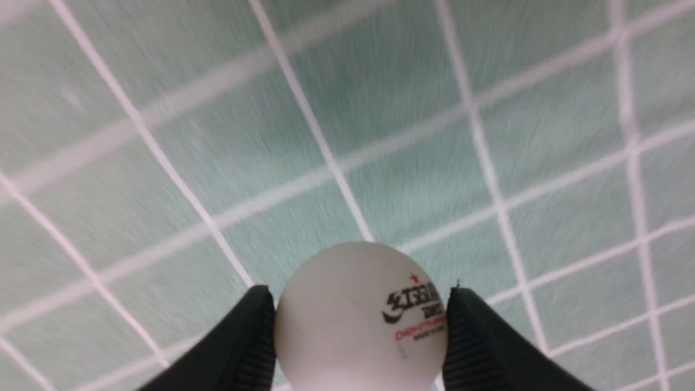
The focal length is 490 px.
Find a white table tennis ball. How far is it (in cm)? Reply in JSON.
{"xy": [362, 333], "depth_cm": 9.4}
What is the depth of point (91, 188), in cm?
15.4
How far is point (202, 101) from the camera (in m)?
0.14
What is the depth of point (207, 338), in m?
0.09
